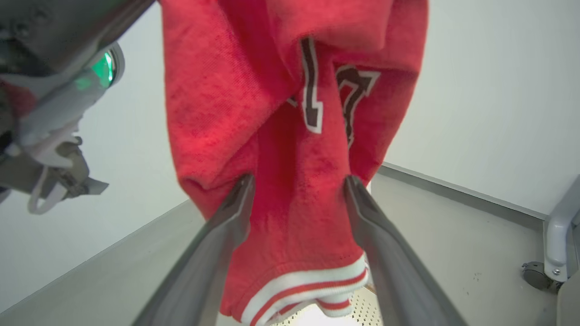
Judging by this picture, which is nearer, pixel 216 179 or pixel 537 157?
pixel 216 179

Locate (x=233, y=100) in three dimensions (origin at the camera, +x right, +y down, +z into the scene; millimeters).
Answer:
(-22, -24, 86)

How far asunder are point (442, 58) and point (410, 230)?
49.6 cm

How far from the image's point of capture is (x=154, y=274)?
0.605 metres

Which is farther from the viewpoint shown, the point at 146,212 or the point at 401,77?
the point at 146,212

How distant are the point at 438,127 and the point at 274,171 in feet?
2.356

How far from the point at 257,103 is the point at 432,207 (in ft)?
2.742

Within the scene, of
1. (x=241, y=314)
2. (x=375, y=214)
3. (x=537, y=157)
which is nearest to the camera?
(x=375, y=214)

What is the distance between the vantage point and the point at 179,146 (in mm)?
85

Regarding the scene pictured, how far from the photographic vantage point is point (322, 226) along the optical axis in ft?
0.383

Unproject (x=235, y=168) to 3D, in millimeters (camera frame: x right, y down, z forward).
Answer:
(-25, 3, 105)

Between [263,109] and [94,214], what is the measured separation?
0.767 metres

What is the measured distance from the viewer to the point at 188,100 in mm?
81

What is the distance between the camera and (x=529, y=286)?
0.504 metres

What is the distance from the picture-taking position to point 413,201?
2.524 ft

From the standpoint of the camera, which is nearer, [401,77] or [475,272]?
[401,77]

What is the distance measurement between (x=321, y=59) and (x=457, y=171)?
793mm

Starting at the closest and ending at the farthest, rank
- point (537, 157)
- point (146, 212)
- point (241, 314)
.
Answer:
point (241, 314) < point (537, 157) < point (146, 212)

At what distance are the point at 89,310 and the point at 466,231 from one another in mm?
1055

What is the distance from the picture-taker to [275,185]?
12.3 centimetres

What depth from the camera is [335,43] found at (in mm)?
80

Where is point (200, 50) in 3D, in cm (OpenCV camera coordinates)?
(-3.1, -3.9, 7.7)

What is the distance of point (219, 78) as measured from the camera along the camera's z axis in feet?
0.268
